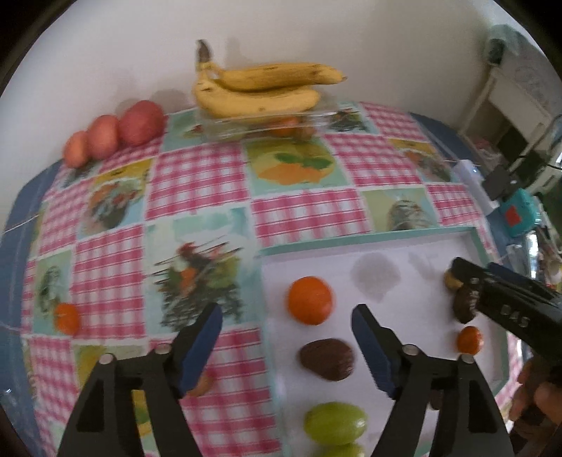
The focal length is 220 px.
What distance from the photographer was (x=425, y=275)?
204mm

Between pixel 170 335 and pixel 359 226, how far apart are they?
8.61 inches

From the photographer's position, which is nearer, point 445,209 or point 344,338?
point 344,338

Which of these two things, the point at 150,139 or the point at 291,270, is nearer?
the point at 291,270

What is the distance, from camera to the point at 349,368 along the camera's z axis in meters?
0.136

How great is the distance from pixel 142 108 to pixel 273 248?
0.303 metres

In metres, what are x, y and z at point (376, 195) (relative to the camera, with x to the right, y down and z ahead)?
(0.112, -0.063, 0.239)

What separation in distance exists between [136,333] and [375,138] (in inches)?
16.66

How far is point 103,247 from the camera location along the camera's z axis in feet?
0.615

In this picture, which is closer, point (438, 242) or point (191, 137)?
point (438, 242)

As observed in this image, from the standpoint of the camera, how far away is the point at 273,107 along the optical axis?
21.8cm

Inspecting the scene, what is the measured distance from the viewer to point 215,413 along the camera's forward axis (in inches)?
5.41

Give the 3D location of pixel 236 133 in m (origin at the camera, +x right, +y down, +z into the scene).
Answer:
(-0.058, -0.138, 0.231)

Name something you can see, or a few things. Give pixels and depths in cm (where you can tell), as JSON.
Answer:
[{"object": "small orange", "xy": [67, 318]}, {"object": "dark wrinkled fruit", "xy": [326, 359], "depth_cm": 14.3}]

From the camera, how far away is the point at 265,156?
25.4cm

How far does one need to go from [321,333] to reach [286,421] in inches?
3.40

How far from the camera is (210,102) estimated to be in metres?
0.196

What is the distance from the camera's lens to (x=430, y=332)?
0.177 meters
